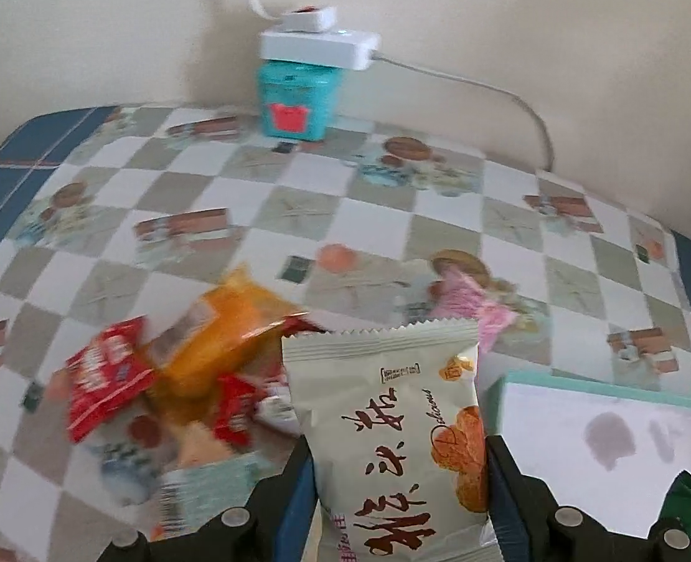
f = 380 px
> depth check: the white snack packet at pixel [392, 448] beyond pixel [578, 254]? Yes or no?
no
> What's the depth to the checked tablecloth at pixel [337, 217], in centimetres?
It's about 34.2 cm away.
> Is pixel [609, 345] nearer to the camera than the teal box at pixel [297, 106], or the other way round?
Pixel [609, 345] sits closer.
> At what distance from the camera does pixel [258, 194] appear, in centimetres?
Pixel [258, 194] sits about 35.6 cm away.
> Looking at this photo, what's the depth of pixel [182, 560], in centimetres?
Looks like 6.1 cm.
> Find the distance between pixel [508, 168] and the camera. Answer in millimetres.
It's roughly 413 mm from the lens.
